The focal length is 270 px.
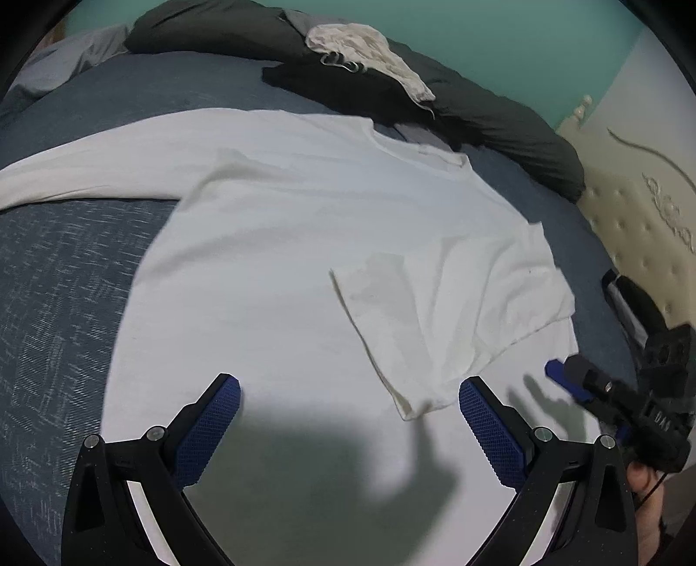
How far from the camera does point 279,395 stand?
12.2cm

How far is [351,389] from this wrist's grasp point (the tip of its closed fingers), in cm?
1.6

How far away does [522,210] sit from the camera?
465mm

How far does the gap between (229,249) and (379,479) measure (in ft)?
0.506

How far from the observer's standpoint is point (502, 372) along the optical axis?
18.8 centimetres

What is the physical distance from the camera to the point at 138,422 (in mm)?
86

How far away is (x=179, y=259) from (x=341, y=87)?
0.390 meters

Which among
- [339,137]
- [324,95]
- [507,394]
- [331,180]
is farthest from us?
[324,95]

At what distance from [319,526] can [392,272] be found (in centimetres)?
16.7

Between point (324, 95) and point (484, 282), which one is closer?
point (484, 282)

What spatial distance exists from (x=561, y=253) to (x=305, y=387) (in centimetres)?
59.4

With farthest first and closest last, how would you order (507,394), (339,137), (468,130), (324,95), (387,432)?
(468,130) > (324,95) > (339,137) > (507,394) > (387,432)

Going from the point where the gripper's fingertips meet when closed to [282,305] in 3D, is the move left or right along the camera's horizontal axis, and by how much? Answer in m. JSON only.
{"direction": "left", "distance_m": 0.036}

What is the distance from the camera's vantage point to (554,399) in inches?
7.93

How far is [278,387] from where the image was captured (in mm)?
123

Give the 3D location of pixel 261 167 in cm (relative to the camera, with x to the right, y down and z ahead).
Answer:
(-6.8, -10.1, 18.6)

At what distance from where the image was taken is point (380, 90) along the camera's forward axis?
0.355m

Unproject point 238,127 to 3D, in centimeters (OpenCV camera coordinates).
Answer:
(-10.8, -16.6, 20.9)

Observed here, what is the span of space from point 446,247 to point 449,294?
2.19 inches

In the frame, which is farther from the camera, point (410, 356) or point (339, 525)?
point (410, 356)

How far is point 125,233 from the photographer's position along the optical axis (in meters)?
0.127

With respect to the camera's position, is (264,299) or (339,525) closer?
(339,525)

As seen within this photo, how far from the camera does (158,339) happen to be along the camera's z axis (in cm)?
11.0

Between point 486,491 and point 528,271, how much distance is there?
275 mm

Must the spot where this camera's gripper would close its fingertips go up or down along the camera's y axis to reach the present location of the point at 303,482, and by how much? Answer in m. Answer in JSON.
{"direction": "down", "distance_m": 0.052}

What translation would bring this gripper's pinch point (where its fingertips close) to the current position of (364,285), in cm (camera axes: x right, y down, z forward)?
(1.1, -4.2, 4.5)

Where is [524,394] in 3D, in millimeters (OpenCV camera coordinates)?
(155, 86, 188)
